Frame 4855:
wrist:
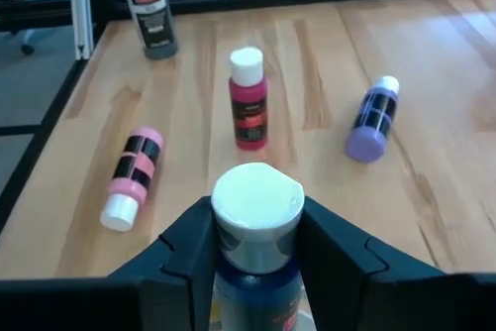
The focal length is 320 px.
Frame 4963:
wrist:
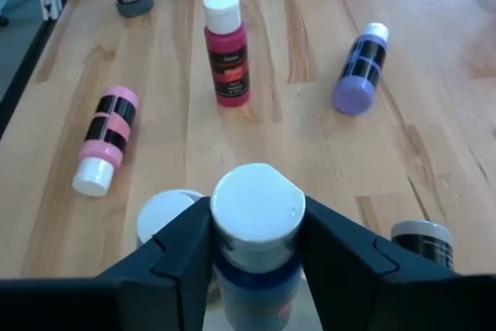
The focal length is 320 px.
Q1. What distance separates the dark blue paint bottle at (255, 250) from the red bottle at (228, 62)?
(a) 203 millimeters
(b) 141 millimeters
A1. a

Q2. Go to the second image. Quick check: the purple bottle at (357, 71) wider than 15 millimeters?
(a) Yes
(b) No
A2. a

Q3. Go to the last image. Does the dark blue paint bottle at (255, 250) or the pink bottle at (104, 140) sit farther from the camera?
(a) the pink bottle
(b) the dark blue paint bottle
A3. a

